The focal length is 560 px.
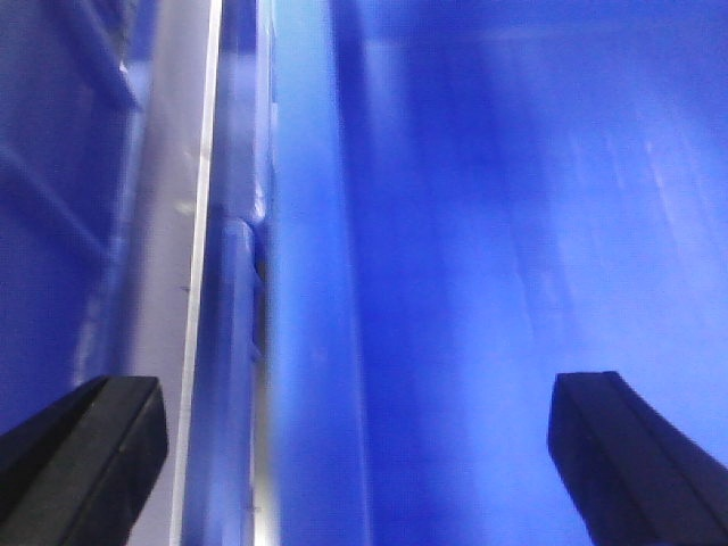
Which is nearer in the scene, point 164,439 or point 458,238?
point 164,439

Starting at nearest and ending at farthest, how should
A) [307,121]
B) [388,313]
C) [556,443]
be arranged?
[556,443] → [307,121] → [388,313]

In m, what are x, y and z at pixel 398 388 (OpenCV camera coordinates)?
(0.022, 0.065, 0.259)

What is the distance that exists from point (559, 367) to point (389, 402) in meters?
0.08

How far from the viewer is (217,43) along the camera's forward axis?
34.3 centimetres

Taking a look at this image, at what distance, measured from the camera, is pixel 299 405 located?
142 mm

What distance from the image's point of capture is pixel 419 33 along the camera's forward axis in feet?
1.11

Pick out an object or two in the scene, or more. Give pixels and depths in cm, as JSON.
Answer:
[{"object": "steel strip", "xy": [181, 226], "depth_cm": 28.2}, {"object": "blurred blue wall", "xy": [478, 226], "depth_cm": 28.9}]

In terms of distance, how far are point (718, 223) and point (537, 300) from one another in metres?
0.10

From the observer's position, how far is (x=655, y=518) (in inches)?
2.84

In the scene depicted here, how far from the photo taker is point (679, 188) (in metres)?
0.30

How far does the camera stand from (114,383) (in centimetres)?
10.4

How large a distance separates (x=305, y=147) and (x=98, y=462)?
4.43 inches

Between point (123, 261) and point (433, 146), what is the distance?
172 millimetres

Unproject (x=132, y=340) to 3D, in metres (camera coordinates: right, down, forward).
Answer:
(-0.099, 0.042, 0.255)

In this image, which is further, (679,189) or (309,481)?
(679,189)

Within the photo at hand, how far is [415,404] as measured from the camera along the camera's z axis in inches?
10.07

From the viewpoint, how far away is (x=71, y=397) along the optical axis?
0.10 m
